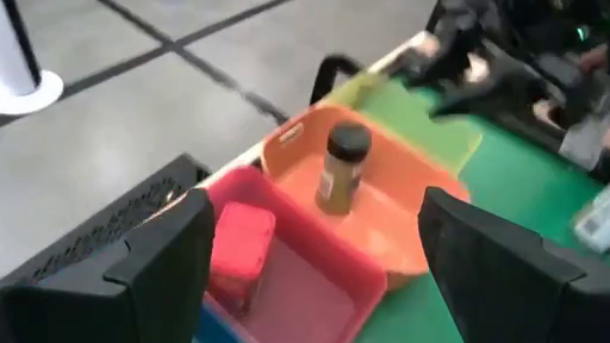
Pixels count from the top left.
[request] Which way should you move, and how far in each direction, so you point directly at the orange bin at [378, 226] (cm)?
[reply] 10.4 right / 19.3 down
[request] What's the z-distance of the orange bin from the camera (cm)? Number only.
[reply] 45.4
